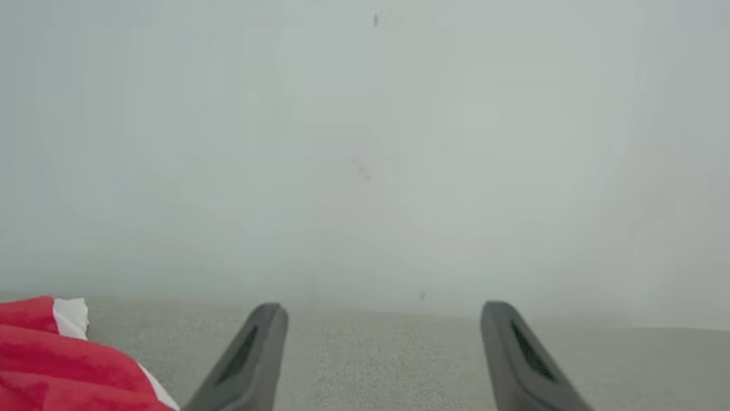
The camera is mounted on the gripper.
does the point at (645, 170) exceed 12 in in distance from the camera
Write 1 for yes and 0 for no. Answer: 1
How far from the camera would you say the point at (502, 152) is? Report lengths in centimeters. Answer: 62.2 cm
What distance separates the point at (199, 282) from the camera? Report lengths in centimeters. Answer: 60.7 cm
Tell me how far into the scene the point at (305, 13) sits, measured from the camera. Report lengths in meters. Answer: 0.518 m
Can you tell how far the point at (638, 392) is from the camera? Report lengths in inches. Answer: 16.4 in
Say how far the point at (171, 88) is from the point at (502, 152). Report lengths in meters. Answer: 0.387 m
